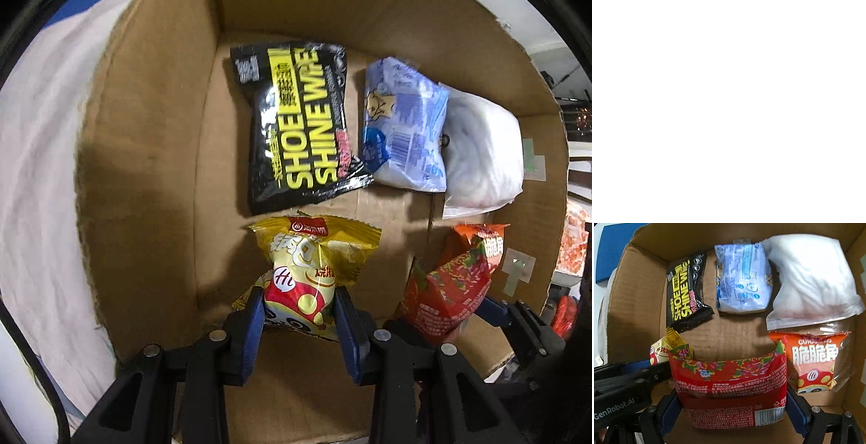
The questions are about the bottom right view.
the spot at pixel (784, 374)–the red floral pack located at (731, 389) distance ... 37mm.
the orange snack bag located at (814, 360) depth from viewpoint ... 90mm.
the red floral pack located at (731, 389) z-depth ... 76mm.
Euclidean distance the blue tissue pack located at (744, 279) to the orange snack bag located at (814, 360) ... 108mm.
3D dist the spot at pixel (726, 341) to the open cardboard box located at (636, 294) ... 164mm.
